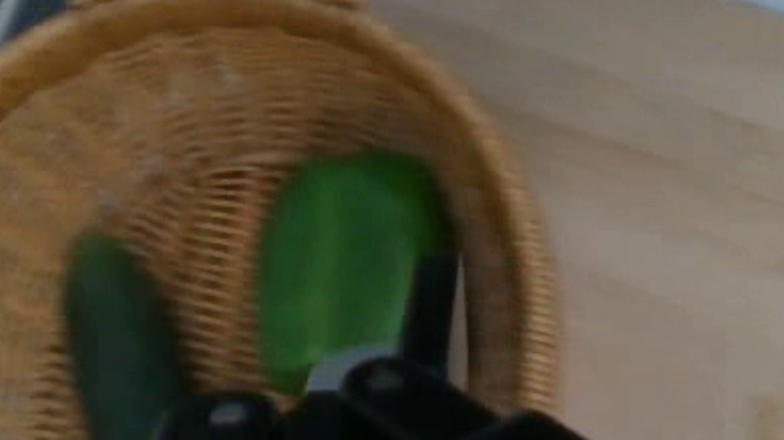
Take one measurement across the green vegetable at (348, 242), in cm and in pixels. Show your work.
True size: about 8.4 cm
Edge pixels: (279, 388), (391, 154)
Size in pixels = sqrt((391 - 279)^2 + (388 - 154)^2) = 259 px
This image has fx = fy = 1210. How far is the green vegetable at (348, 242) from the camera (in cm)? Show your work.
Depth = focal length * true size / size in pixels = 1210 * 8.4 / 259 = 39.2 cm
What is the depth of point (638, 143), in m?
0.45
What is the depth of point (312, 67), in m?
0.46
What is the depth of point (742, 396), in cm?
40.8
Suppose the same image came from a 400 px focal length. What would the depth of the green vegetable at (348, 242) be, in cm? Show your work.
Depth = focal length * true size / size in pixels = 400 * 8.4 / 259 = 13.0 cm
